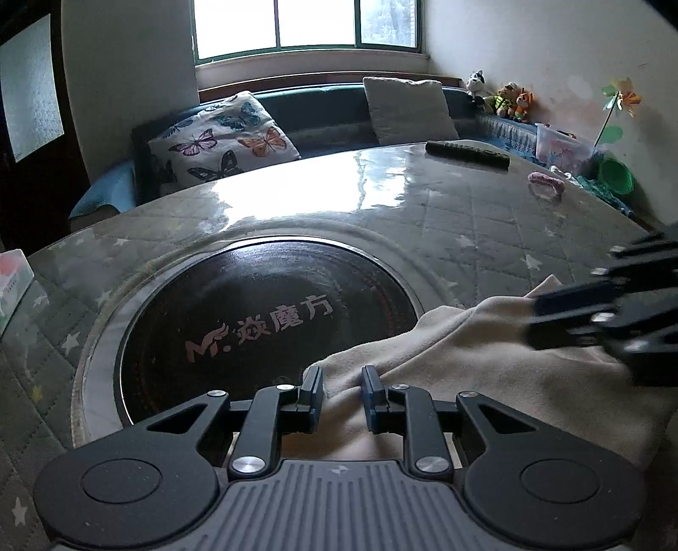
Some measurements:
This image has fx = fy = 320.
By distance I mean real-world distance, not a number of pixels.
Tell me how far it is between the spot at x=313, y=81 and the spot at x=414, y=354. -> 91 inches
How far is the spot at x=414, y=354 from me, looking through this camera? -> 7 inches
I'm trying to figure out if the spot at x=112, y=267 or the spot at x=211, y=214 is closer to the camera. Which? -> the spot at x=112, y=267
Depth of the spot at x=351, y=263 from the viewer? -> 11 inches
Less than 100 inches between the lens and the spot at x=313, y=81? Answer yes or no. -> yes
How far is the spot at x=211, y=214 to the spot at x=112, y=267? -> 6 inches
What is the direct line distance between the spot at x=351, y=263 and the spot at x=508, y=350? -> 6 inches
